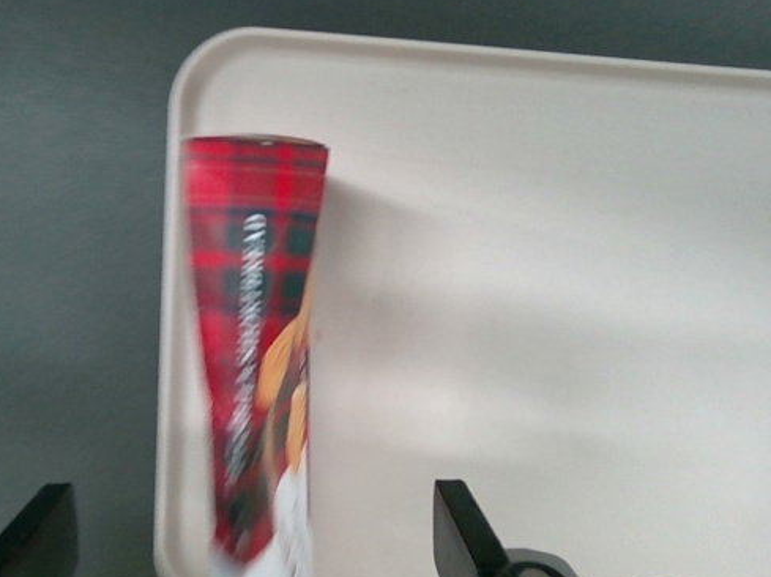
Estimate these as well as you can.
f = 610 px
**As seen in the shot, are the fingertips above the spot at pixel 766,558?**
yes

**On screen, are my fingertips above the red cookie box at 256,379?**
no

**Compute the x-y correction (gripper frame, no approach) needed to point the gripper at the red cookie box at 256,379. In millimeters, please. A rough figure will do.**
right: 1, up: 28

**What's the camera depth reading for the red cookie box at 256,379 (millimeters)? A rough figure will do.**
167

